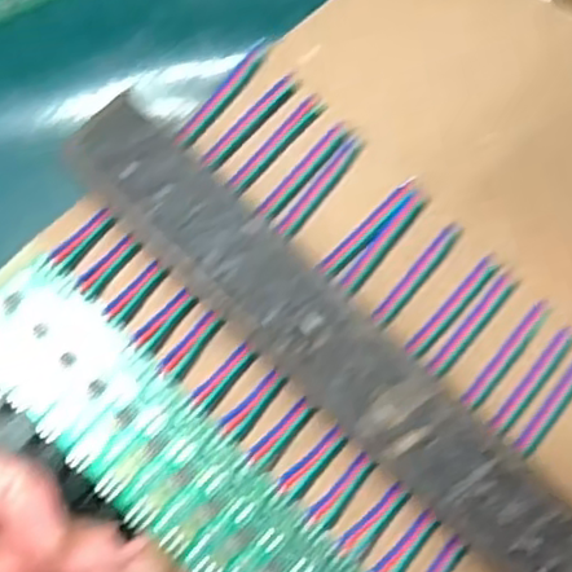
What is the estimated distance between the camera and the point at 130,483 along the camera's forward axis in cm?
24.8

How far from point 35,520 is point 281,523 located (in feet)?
0.221

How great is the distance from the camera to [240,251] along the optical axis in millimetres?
245

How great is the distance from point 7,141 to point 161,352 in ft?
0.343

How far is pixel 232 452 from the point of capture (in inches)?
9.87

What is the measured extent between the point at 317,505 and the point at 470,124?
0.129 meters

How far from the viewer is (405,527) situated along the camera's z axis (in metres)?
0.248

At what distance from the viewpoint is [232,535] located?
0.247m

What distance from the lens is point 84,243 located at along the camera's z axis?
0.256m

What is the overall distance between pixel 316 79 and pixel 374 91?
0.020 m

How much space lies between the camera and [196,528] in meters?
0.247

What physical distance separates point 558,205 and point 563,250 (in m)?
0.015

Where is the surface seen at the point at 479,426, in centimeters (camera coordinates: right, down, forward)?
(5.6, 4.0, 24.5)

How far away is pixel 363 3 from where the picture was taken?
0.905 ft

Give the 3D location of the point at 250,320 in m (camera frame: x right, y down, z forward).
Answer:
(-0.010, 0.009, 0.241)

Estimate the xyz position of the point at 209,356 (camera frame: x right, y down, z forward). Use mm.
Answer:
(-23, 20, 254)

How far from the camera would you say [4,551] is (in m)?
0.237

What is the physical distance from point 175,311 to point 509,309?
0.103 m
